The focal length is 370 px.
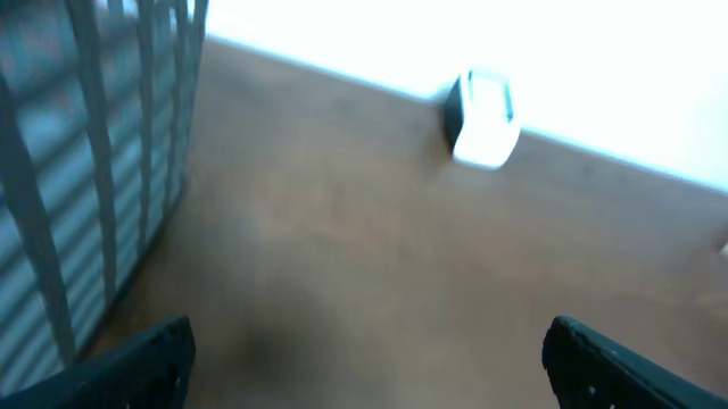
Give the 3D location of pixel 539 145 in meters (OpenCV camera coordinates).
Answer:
(0.308, -0.106, 0.654)

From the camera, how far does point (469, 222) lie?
44.1cm

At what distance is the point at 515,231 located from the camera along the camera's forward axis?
459 mm

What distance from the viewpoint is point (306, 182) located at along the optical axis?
0.397 m

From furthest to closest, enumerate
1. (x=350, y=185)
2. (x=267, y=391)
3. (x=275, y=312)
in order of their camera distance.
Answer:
1. (x=350, y=185)
2. (x=275, y=312)
3. (x=267, y=391)

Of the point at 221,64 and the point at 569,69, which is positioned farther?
the point at 569,69

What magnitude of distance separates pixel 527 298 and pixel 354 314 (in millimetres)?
196

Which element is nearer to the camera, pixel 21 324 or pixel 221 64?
pixel 21 324

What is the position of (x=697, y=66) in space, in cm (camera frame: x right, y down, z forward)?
(54.5, -22.9, 60.2)

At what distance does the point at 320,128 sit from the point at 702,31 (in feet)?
1.987

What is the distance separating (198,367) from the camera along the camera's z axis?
0.801 ft

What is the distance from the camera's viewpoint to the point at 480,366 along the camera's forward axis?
0.314m

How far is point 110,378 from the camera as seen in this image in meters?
0.068

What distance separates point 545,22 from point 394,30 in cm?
22.5

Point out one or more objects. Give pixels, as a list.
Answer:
- large grey mesh basket [102, 170]

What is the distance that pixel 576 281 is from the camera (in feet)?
1.415

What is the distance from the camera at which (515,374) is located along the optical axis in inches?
12.60

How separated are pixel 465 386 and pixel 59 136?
0.305m
